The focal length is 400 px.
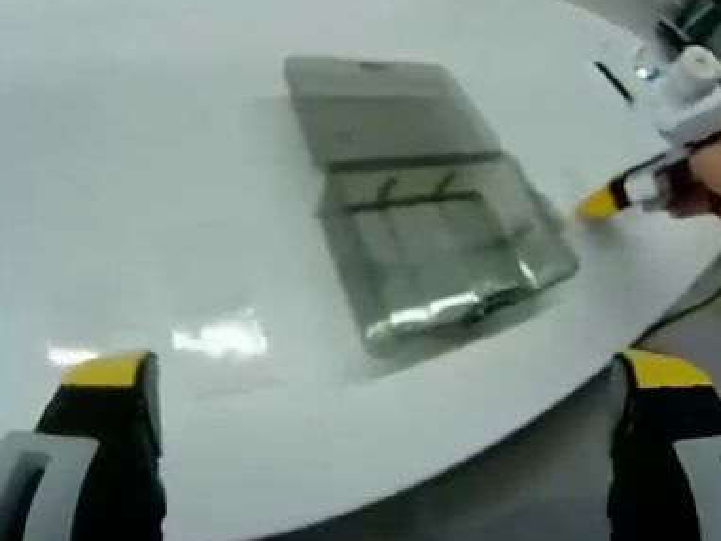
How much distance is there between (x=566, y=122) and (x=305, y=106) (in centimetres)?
37.7

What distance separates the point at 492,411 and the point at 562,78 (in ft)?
1.802

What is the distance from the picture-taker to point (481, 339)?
271mm

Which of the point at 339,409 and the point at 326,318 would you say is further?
the point at 326,318

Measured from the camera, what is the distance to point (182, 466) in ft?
0.592

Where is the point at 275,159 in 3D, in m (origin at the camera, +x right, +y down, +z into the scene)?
(-0.064, -0.081, 0.288)

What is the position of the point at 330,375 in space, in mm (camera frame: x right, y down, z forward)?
(-18, 62, 230)

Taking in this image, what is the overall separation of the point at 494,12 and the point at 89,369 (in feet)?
2.537

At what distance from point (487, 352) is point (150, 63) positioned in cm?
36.8

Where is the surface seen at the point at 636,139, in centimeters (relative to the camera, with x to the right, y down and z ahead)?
(46.4, -19.7, 53.0)

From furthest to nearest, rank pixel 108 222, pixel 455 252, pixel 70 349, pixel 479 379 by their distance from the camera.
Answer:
pixel 455 252
pixel 479 379
pixel 108 222
pixel 70 349

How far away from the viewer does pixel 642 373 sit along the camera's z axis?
0.087 meters

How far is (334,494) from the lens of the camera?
0.198 metres

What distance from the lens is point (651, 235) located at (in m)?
0.406

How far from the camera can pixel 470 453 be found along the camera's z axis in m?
0.230

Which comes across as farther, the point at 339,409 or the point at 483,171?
the point at 483,171

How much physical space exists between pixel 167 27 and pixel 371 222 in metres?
0.293

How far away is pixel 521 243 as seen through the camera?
1.022ft

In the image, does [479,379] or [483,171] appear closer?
[479,379]

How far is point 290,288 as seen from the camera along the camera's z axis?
0.247 m

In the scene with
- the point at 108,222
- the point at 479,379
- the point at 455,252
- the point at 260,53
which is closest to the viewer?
the point at 108,222

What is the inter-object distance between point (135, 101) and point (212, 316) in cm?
19.3

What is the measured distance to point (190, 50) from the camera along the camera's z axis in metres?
0.315
